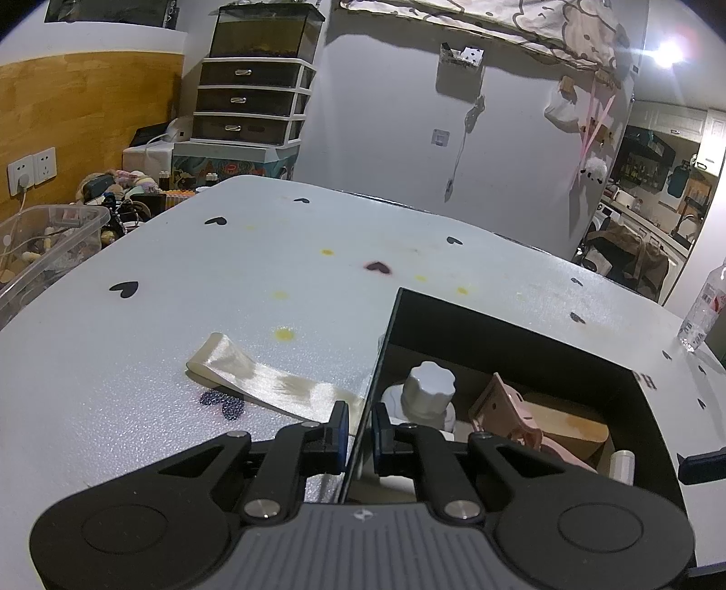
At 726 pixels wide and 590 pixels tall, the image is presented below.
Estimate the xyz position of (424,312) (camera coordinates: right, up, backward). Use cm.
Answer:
(4.0, 1.2, -21.5)

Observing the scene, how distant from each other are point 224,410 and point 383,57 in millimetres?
1184

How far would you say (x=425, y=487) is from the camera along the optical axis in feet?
0.231

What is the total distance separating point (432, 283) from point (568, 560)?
1.182ft

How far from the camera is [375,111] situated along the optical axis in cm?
98.8

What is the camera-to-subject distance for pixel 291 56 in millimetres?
732

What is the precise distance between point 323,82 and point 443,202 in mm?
618

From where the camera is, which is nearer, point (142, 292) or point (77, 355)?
point (77, 355)

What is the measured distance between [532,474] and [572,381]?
18.5 cm

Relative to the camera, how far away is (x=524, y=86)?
32.86 inches

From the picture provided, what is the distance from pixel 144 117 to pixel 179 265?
1048 millimetres

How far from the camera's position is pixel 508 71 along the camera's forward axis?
31.98 inches

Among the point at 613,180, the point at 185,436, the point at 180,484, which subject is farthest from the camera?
the point at 613,180

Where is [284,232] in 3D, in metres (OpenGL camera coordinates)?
(-0.098, 0.125, -0.408)

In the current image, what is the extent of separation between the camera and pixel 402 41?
2.664ft

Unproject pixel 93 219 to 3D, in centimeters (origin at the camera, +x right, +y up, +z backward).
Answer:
(-38.4, 15.9, -35.1)

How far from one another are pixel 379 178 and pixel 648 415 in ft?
3.746

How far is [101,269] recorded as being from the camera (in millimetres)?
267

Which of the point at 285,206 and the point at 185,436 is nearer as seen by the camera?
the point at 185,436

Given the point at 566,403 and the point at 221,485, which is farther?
the point at 566,403

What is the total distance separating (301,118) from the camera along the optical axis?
96.0cm

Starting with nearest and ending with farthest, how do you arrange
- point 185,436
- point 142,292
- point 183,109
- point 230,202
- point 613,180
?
point 185,436 → point 142,292 → point 230,202 → point 183,109 → point 613,180

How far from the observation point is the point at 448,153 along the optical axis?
3.417ft
